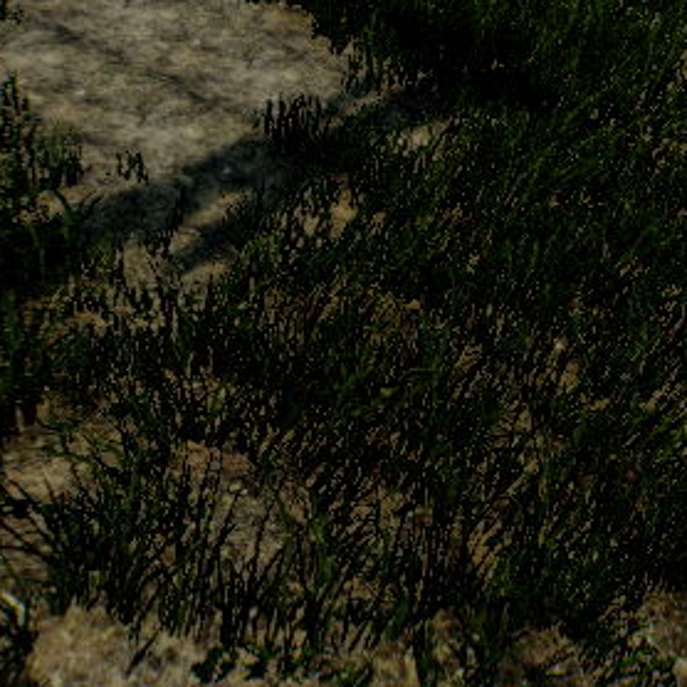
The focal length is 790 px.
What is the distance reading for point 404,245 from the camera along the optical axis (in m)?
3.99

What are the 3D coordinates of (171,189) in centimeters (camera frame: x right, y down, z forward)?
(-86, -83, 415)

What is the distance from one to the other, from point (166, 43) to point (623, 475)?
3869 mm

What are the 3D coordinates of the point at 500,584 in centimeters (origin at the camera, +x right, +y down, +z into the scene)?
(56, 81, 289)

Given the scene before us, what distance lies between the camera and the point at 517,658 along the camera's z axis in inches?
112

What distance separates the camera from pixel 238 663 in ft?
8.90

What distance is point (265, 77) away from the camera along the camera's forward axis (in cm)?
507

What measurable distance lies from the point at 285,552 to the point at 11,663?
0.72 meters

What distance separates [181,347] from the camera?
3.19m

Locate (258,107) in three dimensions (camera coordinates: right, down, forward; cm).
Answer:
(-52, -148, 481)

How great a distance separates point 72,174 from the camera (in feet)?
13.0

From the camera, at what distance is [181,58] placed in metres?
5.02

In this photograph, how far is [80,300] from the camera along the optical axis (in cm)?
342

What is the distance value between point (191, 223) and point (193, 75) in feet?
4.68

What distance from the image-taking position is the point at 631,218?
165 inches
